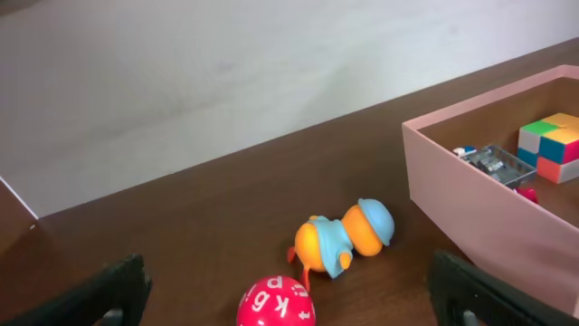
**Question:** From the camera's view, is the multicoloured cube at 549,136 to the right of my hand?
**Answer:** Yep.

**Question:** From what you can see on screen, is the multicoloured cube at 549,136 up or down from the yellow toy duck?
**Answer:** up

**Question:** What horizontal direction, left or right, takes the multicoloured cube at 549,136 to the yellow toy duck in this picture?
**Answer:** left

